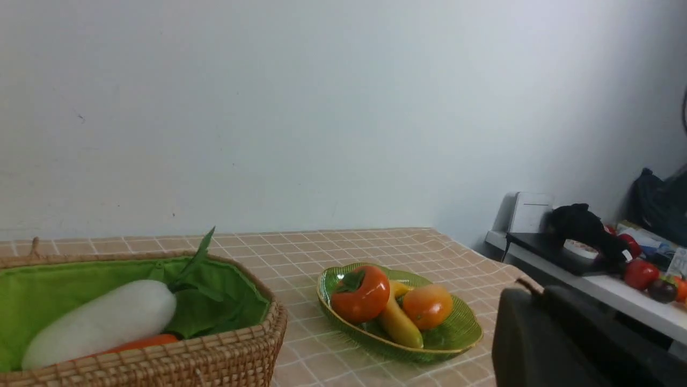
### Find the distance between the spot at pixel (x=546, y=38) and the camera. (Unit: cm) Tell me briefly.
Somewhere near 127.6 cm.

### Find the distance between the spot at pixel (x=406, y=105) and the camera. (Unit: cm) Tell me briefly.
Somewhere near 108.0 cm.

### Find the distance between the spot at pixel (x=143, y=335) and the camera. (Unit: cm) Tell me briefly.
Somewhere near 43.5 cm.

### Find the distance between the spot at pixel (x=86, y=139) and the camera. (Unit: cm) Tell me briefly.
Somewhere near 70.3 cm.

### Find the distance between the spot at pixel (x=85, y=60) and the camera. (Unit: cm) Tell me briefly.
Somewhere near 66.6 cm.

